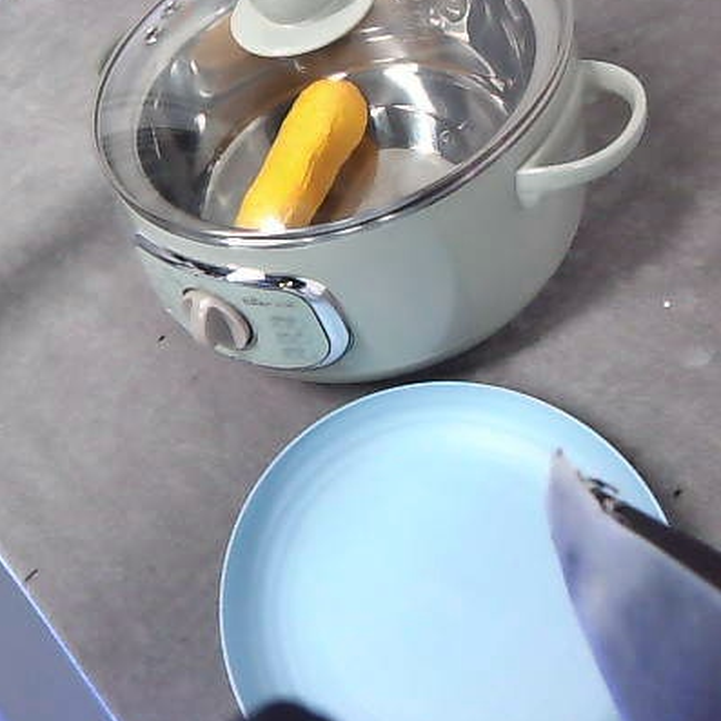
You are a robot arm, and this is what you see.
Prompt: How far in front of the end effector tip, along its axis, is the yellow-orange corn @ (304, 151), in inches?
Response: Roughly 13.4 inches

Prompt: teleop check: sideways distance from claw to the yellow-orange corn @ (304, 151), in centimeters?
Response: 1.8 centimeters right

